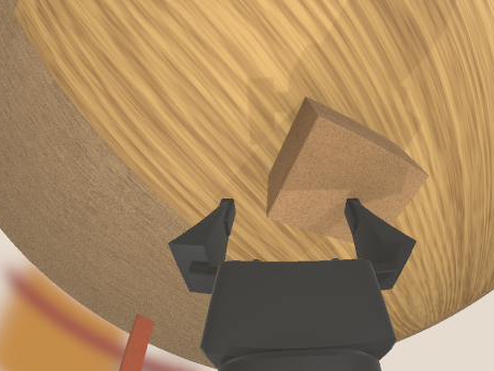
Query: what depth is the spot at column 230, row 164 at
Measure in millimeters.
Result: 220 millimeters
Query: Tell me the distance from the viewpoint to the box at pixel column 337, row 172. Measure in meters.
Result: 0.141 meters
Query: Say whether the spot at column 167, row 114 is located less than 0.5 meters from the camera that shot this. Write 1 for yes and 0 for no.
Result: 1
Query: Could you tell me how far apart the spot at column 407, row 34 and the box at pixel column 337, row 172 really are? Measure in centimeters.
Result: 14.4 centimeters
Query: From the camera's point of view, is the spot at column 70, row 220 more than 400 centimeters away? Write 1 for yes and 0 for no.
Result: 0
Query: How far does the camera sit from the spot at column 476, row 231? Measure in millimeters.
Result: 233 millimeters
